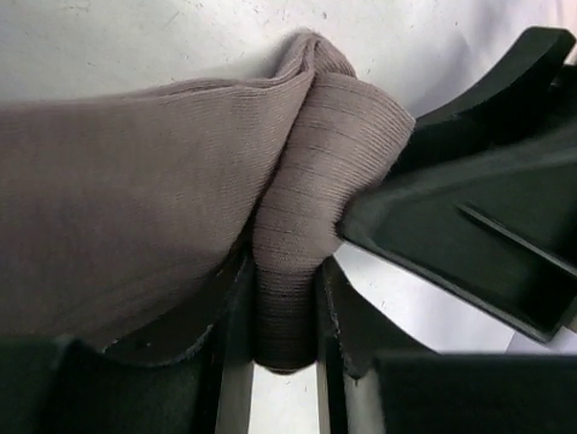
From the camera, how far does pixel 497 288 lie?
0.15m

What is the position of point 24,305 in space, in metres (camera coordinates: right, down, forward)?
(-0.055, 0.019, 0.102)

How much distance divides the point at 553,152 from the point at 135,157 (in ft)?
0.36

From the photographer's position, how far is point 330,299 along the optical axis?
0.10 meters

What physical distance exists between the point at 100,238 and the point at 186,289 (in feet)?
0.09

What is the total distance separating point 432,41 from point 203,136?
125 mm

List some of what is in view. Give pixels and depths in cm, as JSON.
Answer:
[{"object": "taupe sock", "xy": [104, 210], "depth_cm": 10.6}]

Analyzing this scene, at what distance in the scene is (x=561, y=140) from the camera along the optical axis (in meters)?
0.13

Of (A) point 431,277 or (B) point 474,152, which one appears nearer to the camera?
(A) point 431,277

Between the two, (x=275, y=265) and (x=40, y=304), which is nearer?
(x=40, y=304)

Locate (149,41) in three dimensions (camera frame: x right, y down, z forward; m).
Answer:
(-0.031, -0.038, 0.103)

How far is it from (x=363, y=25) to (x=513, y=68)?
64mm

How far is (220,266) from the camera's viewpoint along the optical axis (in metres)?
0.13

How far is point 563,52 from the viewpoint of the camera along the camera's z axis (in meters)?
0.17

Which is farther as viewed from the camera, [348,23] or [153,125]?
[348,23]

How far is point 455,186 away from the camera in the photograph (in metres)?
0.13

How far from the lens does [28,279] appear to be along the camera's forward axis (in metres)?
0.10

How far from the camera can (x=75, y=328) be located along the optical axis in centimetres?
8.4
